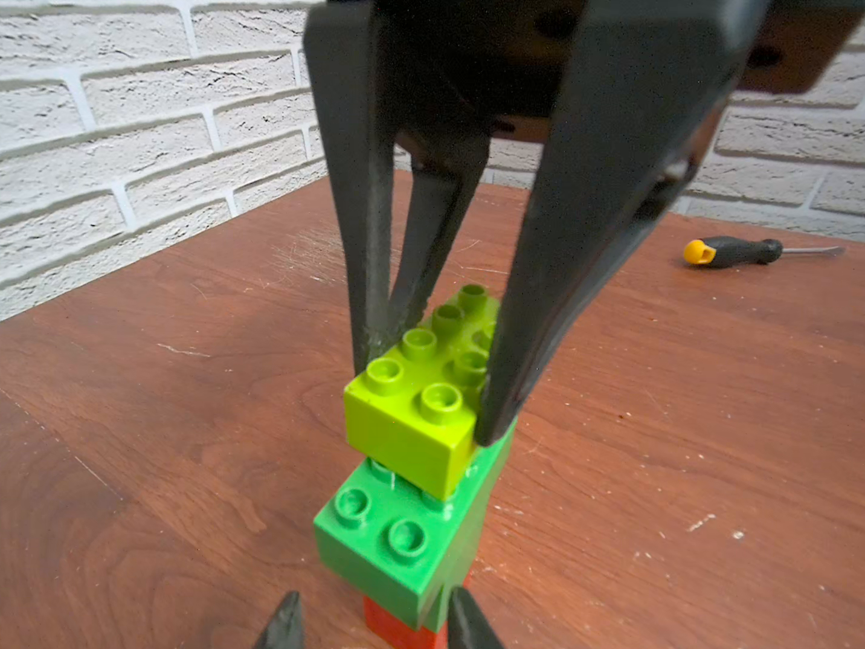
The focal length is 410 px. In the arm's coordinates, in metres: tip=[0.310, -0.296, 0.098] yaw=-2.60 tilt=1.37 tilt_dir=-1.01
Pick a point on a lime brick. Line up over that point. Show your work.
Lime brick: pixel (414, 399)
Where the gripper would land: (380, 601)
Gap right in the picture ≈ 0.010 m
Gap up in the picture ≈ 0.027 m
Picture right, in the arm's axes = (cos(yaw), sin(yaw)) = (cos(-2.60), sin(-2.60)) = (-0.857, -0.516)
Picture up, in the arm's axes = (-sin(yaw), cos(yaw)) = (0.516, -0.857)
Move = gap right · picture right + gap up · picture up = 0.010 · (-0.857, -0.516) + 0.027 · (0.516, -0.857) = (0.005, -0.028) m
Goal = tip + move = (0.310, -0.296) + (0.005, -0.028) = (0.315, -0.324) m
Length of the move = √(0.005² + (-0.028)²) = 0.028 m
Lined up before moving (within 0.02 m)? 0.028 ≥ 0.02, so no
